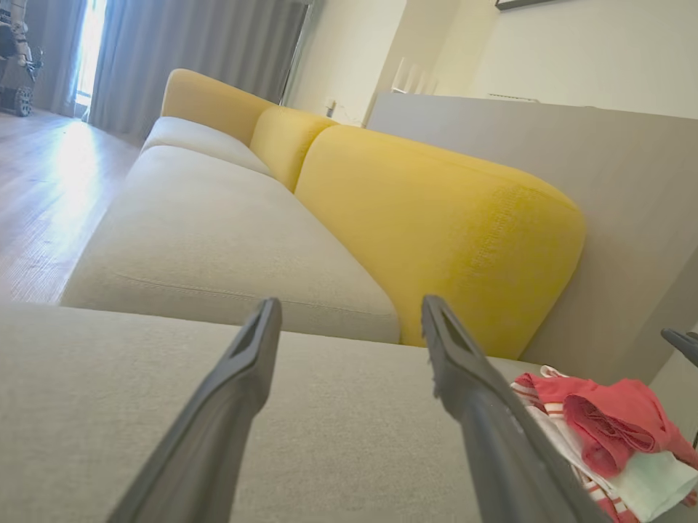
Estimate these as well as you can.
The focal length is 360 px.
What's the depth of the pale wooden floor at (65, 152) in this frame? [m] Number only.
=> 1.954
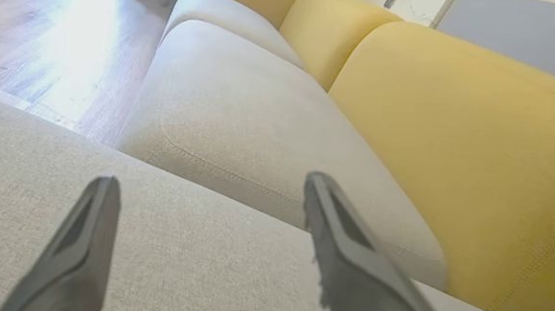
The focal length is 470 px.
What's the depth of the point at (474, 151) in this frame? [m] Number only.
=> 0.946
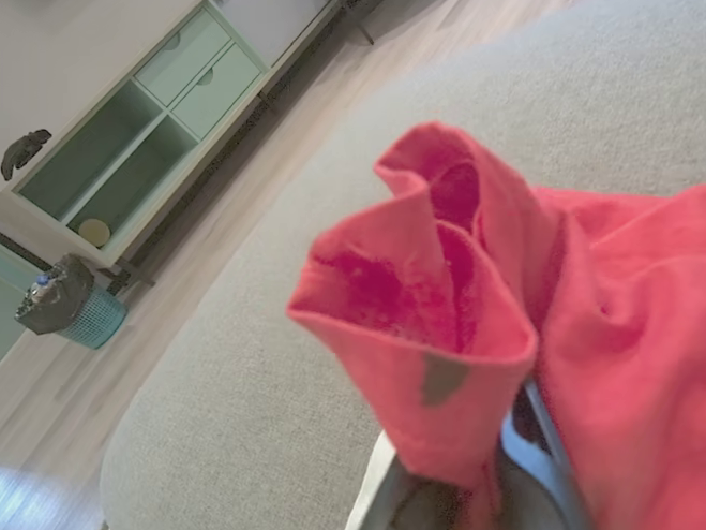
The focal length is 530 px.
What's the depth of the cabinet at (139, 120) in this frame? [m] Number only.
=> 2.110
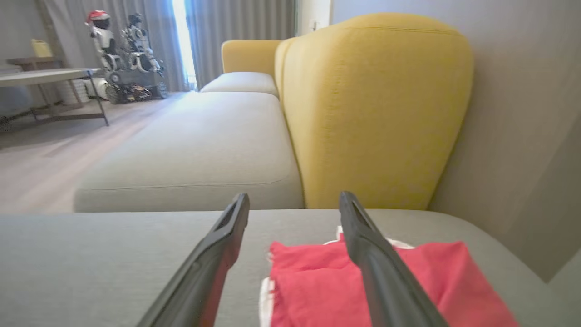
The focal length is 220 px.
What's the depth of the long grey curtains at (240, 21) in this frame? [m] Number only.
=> 2.995
